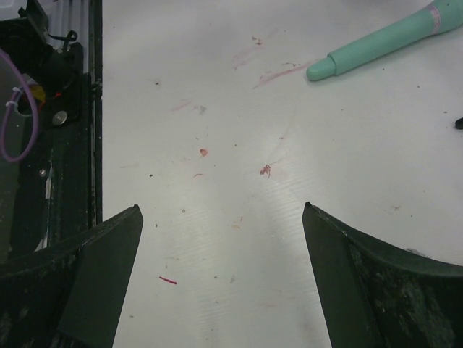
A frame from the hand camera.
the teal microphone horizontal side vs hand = right
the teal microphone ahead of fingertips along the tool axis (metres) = 0.303
